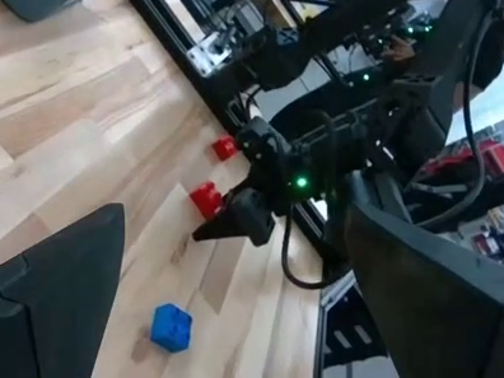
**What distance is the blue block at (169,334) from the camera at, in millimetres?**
It's roughly 372 mm from the lens.

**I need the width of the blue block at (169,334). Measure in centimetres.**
Maybe 3.6 cm.

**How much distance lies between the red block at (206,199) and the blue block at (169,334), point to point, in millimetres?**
Estimated: 196 mm.

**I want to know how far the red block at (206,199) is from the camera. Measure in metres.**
0.535 m.

